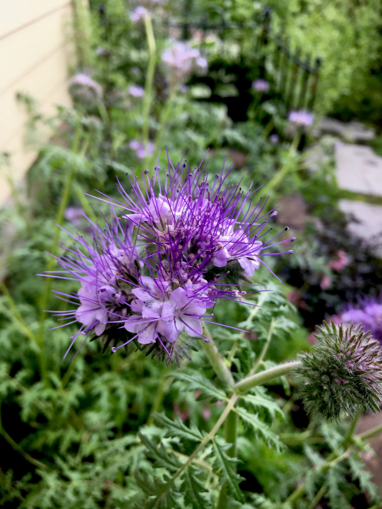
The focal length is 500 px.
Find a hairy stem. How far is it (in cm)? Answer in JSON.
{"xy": [148, 78], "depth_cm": 40.8}
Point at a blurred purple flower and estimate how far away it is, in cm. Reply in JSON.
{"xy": [182, 59], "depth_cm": 44.5}
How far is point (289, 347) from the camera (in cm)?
39.8
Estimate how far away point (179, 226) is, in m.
0.214
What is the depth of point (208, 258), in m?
0.207
